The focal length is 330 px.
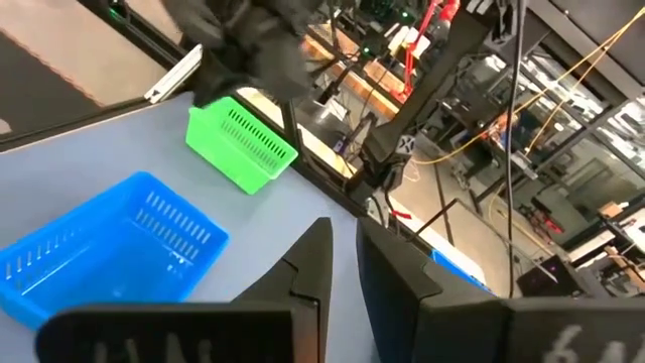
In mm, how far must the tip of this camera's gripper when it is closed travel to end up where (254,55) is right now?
262

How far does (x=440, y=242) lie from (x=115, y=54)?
29.89 inches

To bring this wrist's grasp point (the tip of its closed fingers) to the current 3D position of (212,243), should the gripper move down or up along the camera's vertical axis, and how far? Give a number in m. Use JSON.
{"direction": "down", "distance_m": 0.048}

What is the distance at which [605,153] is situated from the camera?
395.5 cm

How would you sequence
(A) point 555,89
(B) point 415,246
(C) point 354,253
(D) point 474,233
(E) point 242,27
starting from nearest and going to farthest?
(E) point 242,27 → (C) point 354,253 → (B) point 415,246 → (D) point 474,233 → (A) point 555,89

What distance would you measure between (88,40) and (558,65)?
476.2 centimetres

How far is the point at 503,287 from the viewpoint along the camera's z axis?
2933 millimetres

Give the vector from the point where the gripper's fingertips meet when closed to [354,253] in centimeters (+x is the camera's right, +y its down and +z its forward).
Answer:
(4.5, 10.6, 43.3)

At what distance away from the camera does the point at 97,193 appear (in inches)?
13.52

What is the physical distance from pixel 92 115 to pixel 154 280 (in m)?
0.246

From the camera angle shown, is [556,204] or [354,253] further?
[556,204]

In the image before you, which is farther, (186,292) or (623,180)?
(623,180)

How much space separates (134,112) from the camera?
0.466 metres

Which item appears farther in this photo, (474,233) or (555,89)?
(555,89)

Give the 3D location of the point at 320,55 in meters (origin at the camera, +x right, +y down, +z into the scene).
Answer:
(0.002, -0.565, 1.510)

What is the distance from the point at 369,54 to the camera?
1.620 meters

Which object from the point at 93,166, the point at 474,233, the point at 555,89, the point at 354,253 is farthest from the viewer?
the point at 555,89

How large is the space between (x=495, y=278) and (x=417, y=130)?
2.994 meters

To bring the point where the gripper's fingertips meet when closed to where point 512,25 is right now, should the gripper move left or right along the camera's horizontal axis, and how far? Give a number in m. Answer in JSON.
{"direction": "right", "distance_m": 0.239}

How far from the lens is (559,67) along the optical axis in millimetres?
3858

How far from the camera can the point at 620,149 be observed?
12.869 feet

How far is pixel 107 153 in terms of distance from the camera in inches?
15.25

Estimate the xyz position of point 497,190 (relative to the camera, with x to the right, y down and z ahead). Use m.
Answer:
(2.274, 0.150, 4.187)

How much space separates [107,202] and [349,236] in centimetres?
37.8

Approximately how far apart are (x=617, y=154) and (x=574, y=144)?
472 millimetres

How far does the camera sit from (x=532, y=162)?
4.140 m

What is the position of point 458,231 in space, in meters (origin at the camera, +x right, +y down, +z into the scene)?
(1.373, 0.529, 3.259)
